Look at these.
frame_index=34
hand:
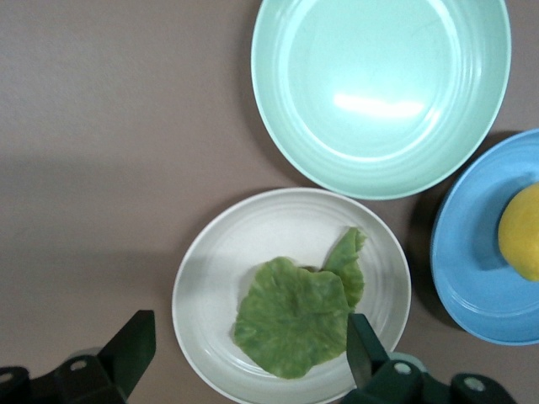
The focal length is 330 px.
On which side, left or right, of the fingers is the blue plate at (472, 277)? right
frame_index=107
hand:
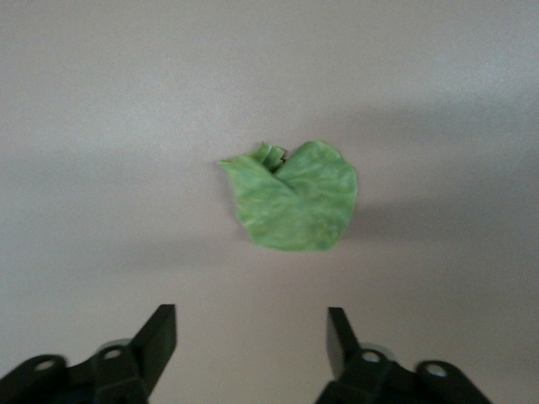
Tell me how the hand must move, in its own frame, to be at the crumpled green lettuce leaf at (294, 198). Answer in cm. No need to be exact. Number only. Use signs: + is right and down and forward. (3, -6, 13)
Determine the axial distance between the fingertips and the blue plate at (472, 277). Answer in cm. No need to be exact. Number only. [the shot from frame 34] 14
